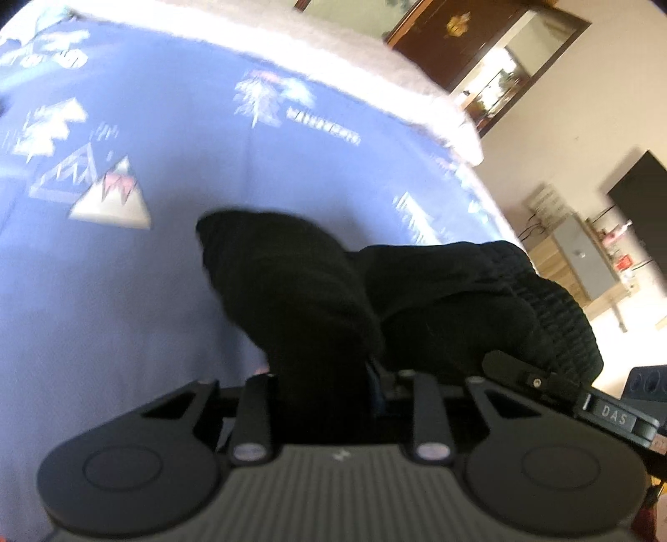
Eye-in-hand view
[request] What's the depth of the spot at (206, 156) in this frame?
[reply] roughly 322 mm
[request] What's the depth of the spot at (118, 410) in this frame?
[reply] roughly 146 mm
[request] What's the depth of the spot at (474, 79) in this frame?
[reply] roughly 2377 mm
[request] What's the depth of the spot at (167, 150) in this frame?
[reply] roughly 293 mm
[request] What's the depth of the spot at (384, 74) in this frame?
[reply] roughly 814 mm
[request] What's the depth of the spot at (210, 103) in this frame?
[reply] roughly 392 mm
